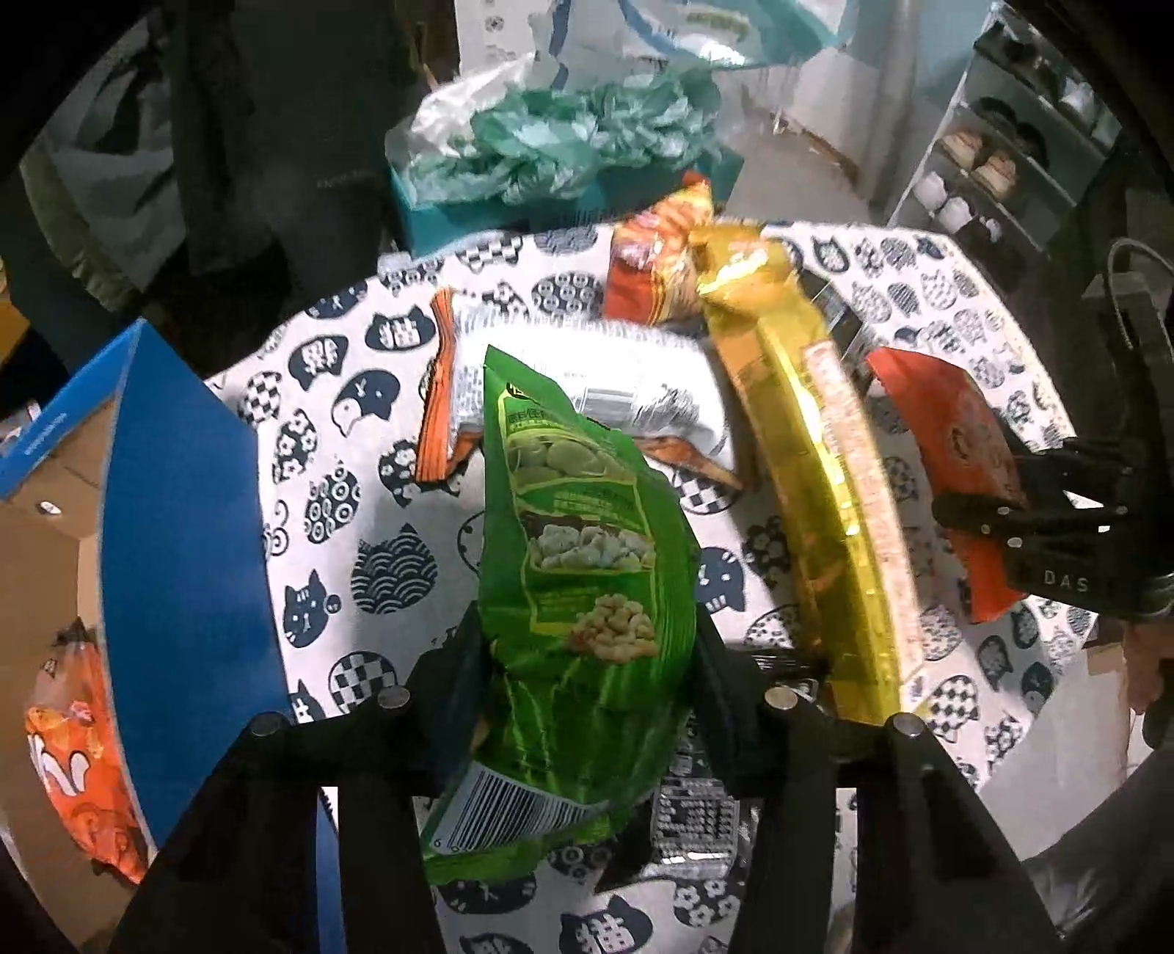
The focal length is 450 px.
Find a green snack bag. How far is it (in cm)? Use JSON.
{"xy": [588, 558], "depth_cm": 9.3}
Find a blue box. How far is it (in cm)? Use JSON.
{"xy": [617, 190], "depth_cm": 32.9}
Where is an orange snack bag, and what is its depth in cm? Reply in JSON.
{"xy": [963, 448], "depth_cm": 15.2}
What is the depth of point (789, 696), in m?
0.074
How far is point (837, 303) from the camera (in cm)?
22.5
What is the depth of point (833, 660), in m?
0.162
